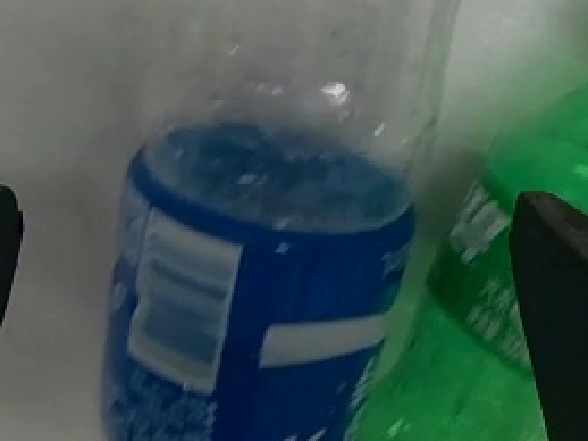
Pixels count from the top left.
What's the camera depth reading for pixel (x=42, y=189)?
Approximately 9 inches.
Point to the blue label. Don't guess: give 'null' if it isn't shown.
(x=275, y=239)
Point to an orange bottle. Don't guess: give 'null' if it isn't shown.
null
